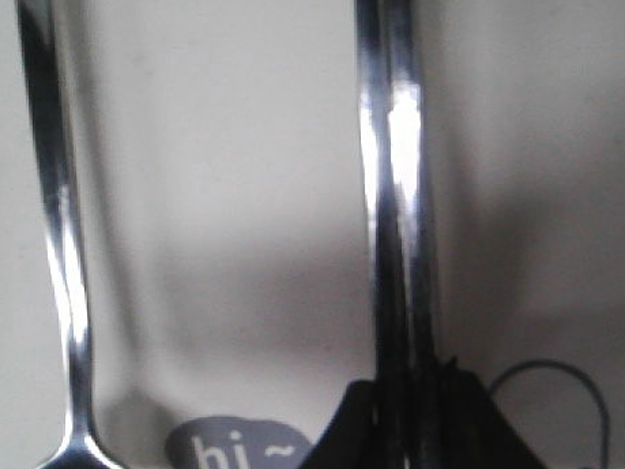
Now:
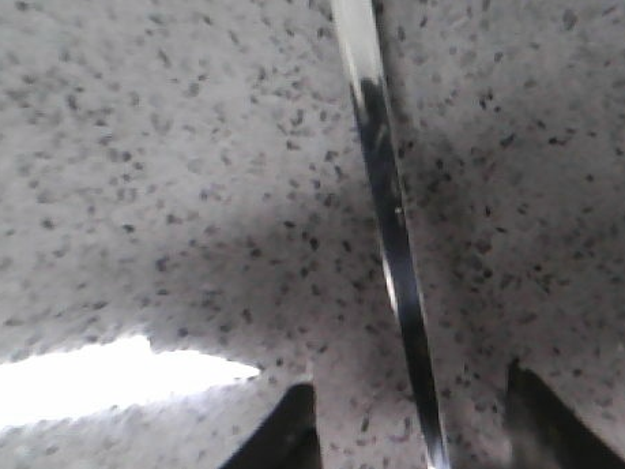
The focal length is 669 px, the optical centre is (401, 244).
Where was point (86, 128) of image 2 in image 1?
out of view
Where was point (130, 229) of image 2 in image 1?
out of view
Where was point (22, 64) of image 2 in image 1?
out of view
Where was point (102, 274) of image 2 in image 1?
out of view
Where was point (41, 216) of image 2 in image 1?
out of view
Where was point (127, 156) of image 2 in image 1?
out of view
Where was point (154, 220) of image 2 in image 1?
out of view
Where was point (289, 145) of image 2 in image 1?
out of view
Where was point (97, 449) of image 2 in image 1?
out of view
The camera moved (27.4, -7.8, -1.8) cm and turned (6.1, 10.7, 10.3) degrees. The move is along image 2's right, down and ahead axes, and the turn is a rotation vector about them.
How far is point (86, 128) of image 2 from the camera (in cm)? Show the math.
In image 1: out of view, so can't triangulate
Depth ≈ 13.9 cm
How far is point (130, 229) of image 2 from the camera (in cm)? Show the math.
In image 1: out of view, so can't triangulate
Depth ≈ 14.3 cm
